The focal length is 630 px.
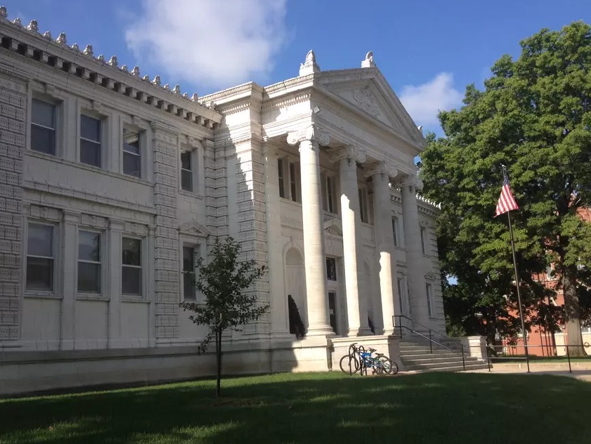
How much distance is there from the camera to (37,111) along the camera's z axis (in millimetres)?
19542

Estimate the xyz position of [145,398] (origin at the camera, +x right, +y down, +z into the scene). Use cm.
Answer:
(-319, 376, 1331)

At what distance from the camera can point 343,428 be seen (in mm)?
9250

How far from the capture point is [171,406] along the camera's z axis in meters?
11.8

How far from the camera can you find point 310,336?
74.6 feet

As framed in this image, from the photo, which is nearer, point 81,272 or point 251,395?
point 251,395

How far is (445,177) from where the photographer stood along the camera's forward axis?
38.1 meters

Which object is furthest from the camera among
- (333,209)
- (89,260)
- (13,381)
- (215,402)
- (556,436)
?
(333,209)

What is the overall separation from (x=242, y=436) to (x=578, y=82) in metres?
30.1

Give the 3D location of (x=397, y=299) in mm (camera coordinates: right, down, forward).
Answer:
(4883, 3700, 29950)

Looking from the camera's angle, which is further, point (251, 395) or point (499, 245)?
point (499, 245)

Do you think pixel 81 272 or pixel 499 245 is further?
pixel 499 245

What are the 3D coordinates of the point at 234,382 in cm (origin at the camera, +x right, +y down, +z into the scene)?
(-173, 455, 1771)

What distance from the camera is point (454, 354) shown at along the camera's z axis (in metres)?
26.4

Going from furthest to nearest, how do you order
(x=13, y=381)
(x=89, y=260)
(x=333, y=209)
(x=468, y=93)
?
(x=468, y=93) > (x=333, y=209) > (x=89, y=260) > (x=13, y=381)

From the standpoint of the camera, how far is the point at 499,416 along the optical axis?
10941 mm

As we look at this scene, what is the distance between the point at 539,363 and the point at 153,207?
16943mm

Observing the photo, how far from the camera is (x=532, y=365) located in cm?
2557

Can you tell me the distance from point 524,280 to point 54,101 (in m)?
28.8

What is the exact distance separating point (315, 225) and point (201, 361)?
21.5ft

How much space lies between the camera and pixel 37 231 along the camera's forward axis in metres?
18.7

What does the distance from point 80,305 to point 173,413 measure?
9753mm

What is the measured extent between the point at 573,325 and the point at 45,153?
93.2ft
